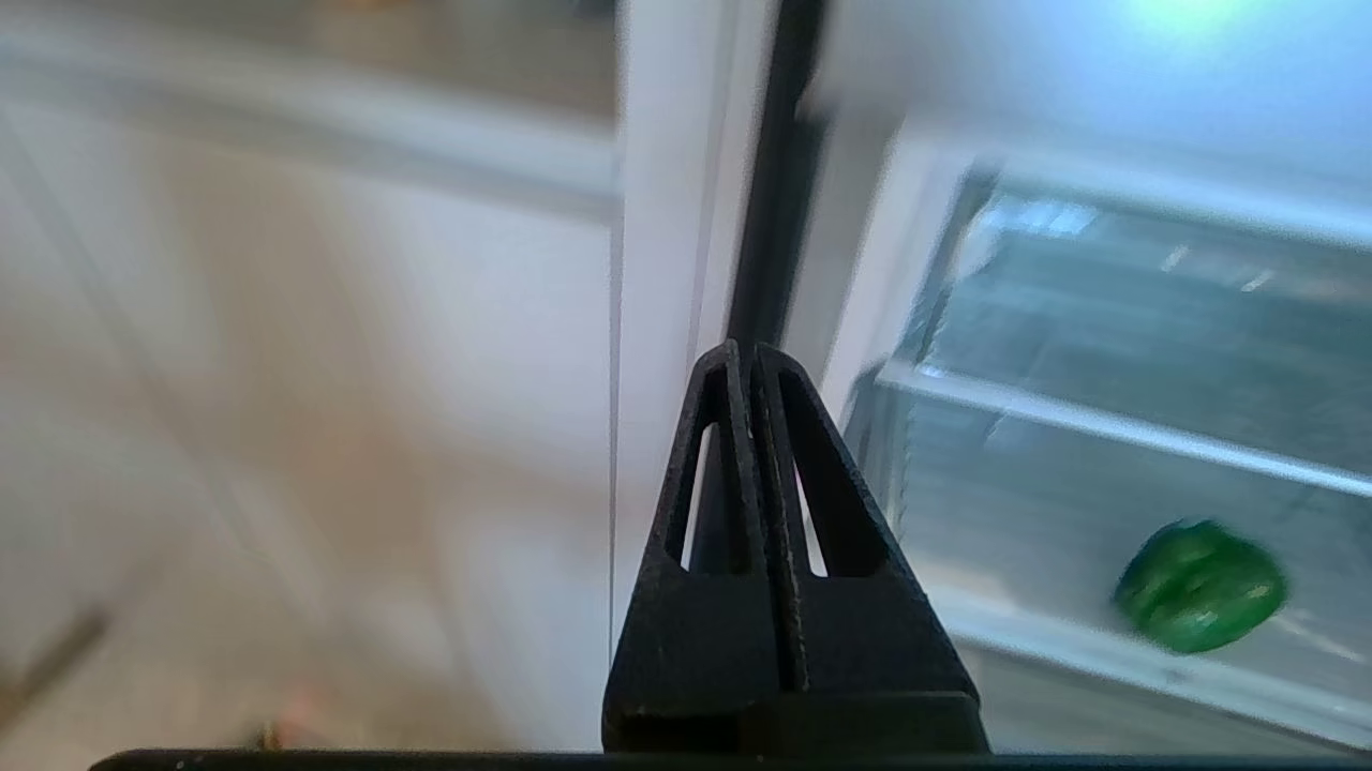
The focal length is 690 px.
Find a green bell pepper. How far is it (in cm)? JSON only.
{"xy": [1203, 581], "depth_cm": 43.8}
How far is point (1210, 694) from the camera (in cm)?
43.6
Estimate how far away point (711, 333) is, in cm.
43.6
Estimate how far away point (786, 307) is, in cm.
44.4
